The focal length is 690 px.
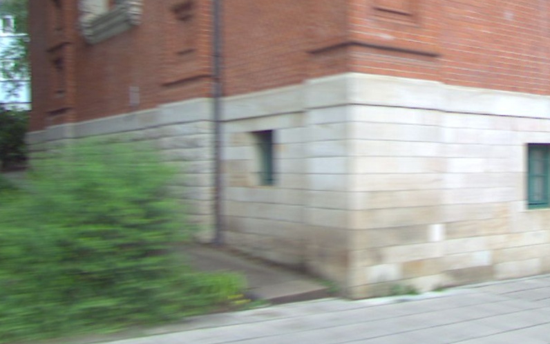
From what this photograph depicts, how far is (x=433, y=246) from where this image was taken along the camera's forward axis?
27.9 feet

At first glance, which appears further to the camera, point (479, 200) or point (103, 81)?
point (103, 81)

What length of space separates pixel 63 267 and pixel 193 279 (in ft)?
5.83

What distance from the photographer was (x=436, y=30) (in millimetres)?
8544

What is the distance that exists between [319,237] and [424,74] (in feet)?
7.69

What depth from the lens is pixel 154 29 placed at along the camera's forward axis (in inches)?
484

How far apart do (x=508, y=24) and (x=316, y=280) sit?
4.54m

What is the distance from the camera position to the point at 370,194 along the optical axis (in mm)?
7891

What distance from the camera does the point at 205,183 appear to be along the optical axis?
34.6 ft

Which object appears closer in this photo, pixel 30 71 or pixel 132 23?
pixel 132 23

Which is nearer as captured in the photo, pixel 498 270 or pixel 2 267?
pixel 2 267

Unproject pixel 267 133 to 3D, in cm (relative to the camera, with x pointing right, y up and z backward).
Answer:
(-9, 53, -998)

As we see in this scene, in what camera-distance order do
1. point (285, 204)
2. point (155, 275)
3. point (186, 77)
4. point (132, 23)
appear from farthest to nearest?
point (132, 23) > point (186, 77) > point (285, 204) > point (155, 275)

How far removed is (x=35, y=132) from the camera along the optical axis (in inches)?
745

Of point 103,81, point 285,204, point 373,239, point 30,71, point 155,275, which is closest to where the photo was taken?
point 155,275

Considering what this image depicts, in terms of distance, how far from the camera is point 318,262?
328 inches

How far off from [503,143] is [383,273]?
288 centimetres

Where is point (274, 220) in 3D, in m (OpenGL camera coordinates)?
(0.01, -0.63, -9.36)

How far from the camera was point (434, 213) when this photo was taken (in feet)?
27.8

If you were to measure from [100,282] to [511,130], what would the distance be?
6.04 m

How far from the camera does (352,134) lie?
7792 mm

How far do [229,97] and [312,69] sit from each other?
226cm

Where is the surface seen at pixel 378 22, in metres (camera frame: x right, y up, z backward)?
(1.23, 1.71, -8.04)
